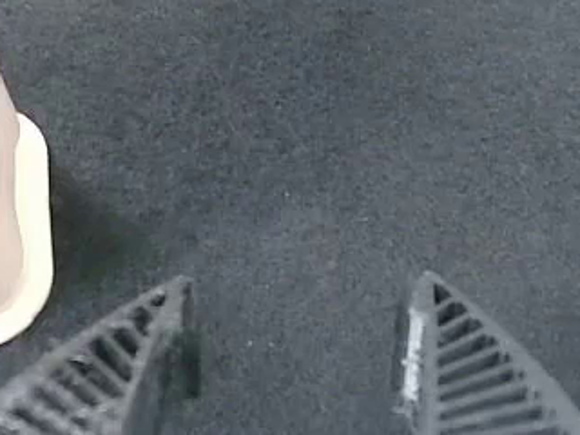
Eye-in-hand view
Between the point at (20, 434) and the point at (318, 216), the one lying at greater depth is the point at (318, 216).
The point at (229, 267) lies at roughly 0.20 m from the camera.
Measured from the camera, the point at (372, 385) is 0.19 m away.
